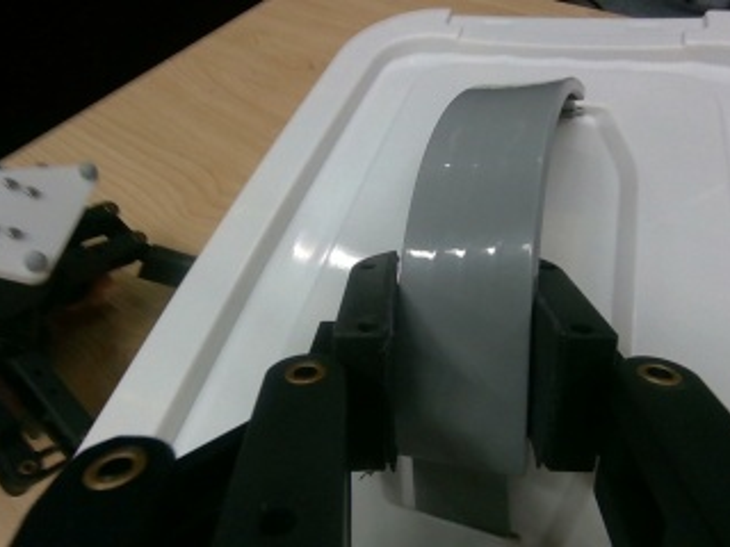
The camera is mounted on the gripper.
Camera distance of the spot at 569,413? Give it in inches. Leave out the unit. 2.9
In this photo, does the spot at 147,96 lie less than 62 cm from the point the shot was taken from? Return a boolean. True
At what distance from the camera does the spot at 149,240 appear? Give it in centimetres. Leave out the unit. 34.5
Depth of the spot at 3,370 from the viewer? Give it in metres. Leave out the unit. 0.212
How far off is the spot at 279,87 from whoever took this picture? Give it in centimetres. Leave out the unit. 43.8
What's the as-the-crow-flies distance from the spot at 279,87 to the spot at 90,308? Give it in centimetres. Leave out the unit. 23.9
